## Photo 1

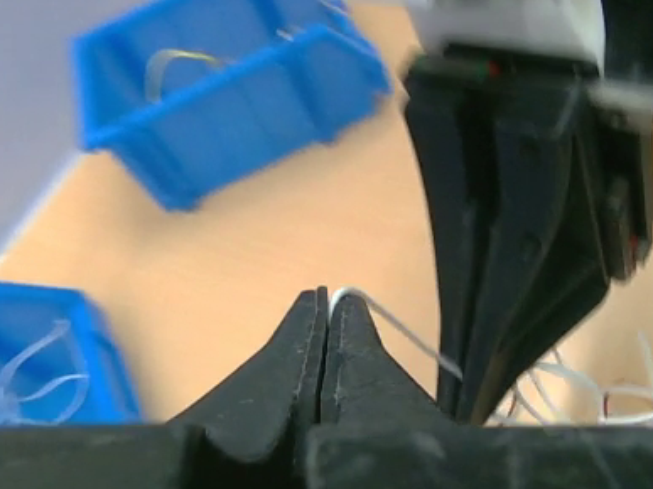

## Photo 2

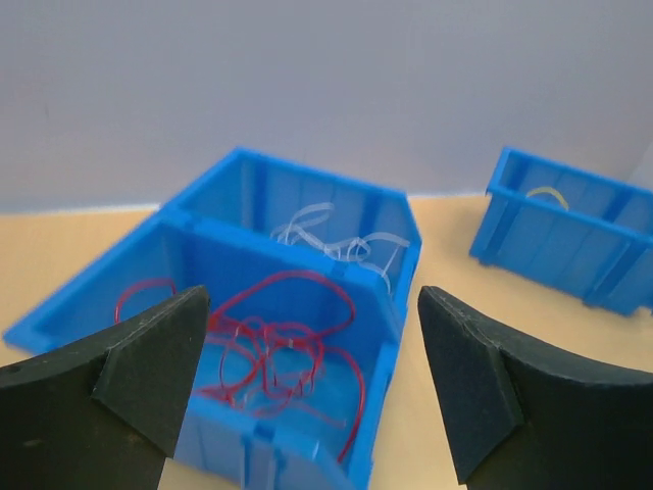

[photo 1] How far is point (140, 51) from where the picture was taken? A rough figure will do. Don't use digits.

Twenty-four inches

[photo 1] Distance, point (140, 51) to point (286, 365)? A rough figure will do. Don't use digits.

Twenty-two inches

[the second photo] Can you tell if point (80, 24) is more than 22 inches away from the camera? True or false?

False

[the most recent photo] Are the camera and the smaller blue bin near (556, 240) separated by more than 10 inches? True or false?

True

